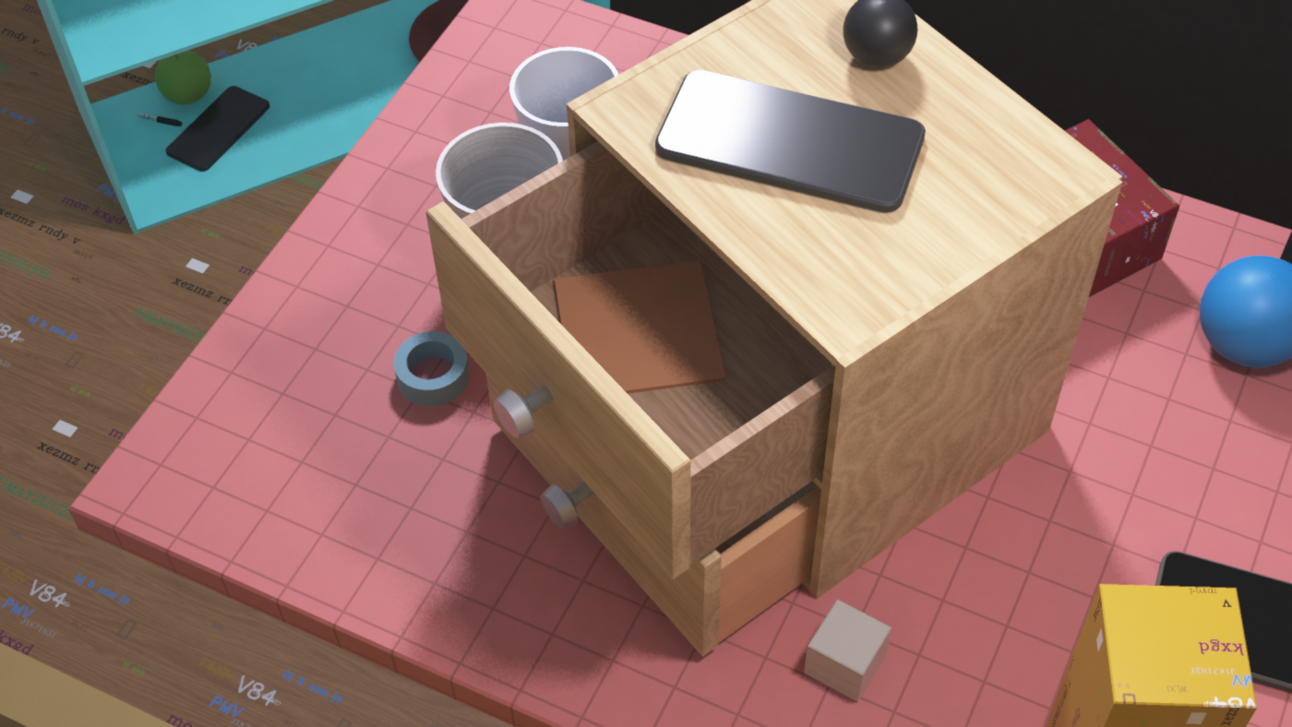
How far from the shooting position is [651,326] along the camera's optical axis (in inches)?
42.09

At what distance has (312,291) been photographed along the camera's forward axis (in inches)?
49.49

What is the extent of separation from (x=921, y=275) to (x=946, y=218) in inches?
1.71

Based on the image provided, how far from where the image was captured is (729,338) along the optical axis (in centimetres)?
106.7

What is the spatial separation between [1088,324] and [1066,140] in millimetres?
257

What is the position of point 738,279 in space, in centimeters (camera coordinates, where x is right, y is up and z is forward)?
(5.7, 5.2, 109.4)

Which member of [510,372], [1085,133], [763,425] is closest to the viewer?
[763,425]

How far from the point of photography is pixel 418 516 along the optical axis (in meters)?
1.15

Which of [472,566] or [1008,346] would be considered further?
[472,566]

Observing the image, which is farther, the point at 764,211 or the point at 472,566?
the point at 472,566

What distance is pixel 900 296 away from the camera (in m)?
0.94

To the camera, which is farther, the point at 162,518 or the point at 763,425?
the point at 162,518

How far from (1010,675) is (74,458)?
1.50m

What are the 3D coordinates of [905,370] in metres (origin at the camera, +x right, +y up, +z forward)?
(0.140, -0.004, 0.961)

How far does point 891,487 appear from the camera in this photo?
106.2 centimetres

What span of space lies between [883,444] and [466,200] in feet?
1.24

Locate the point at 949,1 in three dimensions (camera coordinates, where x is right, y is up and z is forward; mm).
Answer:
(264, 316, 1556)

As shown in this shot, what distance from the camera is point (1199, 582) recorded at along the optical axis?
1098mm

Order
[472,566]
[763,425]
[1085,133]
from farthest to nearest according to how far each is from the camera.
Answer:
[1085,133] > [472,566] > [763,425]

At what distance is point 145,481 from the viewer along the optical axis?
1165 mm

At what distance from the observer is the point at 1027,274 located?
982 mm

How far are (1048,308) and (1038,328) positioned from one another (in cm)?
1.6

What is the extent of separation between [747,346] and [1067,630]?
26.3 centimetres
